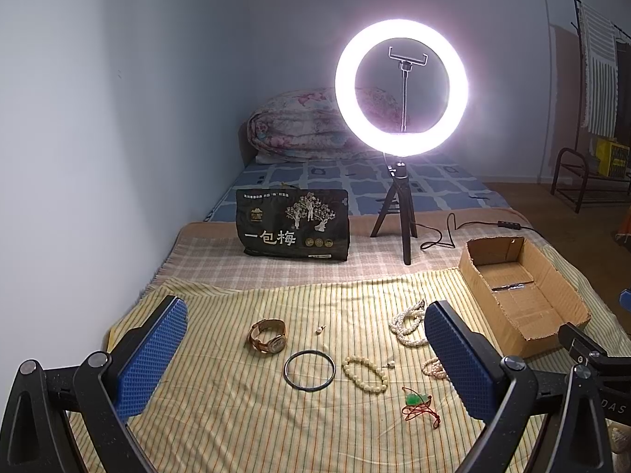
If the arm's fingers were set just wide enough for the brown-strap watch, would they be too narrow for the black snack bag at pixel x=288, y=221?
yes
If the black snack bag at pixel x=288, y=221 and the brown-strap watch were each packed in a box cut exactly to size, which box would the brown-strap watch go into, the smaller box or the bigger box?
the smaller box
